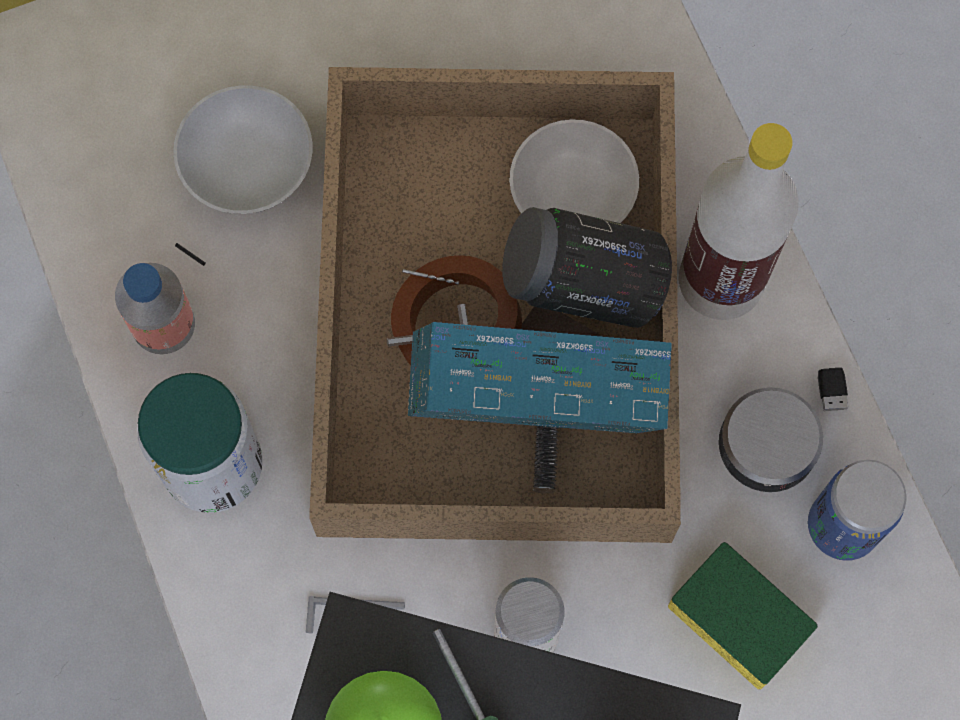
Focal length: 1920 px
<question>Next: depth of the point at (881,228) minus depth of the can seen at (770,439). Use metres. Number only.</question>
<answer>0.78</answer>
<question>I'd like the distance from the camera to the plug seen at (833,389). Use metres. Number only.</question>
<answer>1.65</answer>
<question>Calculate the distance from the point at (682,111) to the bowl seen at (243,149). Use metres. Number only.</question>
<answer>0.40</answer>
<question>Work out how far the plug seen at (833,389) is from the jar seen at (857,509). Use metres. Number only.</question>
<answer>0.17</answer>
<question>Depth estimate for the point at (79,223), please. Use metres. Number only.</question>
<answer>1.70</answer>
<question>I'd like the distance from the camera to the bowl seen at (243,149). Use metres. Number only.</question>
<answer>1.72</answer>
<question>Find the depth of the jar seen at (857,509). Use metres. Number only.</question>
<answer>1.51</answer>
